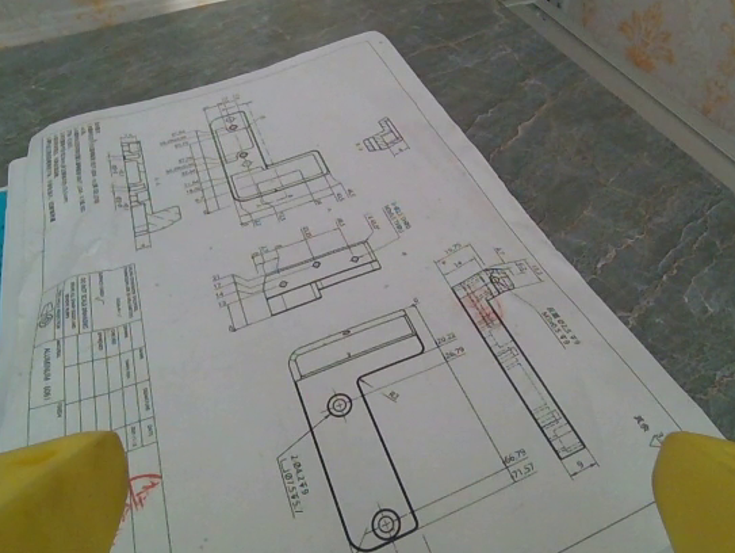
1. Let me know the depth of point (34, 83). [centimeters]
33.8 centimeters.
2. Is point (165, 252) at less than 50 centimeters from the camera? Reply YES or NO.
YES.
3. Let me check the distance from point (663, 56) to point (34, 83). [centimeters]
41.8 centimeters.
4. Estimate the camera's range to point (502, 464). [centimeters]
16.1 centimeters.
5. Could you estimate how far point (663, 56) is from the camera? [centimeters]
35.0 centimeters.
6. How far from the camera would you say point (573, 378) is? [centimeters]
17.6 centimeters.
